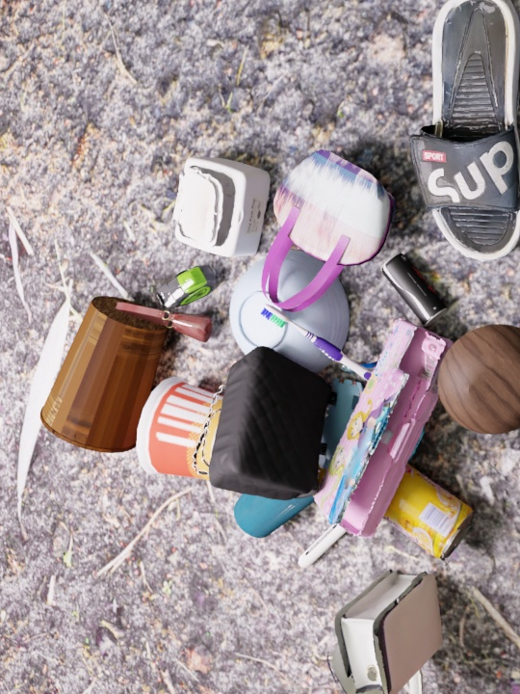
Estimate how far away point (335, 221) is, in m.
0.919
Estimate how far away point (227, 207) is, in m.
0.982
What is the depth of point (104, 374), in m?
1.077
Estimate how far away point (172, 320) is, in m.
1.083
